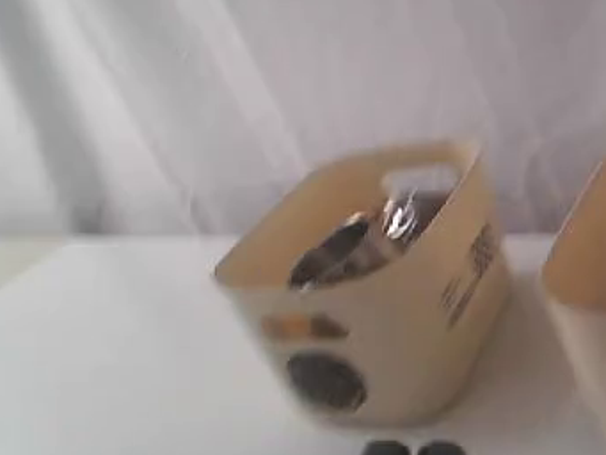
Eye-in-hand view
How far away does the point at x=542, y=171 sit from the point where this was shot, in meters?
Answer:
0.882 meters.
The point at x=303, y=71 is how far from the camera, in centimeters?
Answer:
98.2 centimeters.
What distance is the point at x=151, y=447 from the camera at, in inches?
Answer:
29.5 inches.
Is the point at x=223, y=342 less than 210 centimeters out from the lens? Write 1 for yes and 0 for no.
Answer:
1
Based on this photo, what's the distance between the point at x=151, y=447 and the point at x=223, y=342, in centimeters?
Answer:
14.7 centimeters.
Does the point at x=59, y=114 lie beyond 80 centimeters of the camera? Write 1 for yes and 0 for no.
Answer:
1
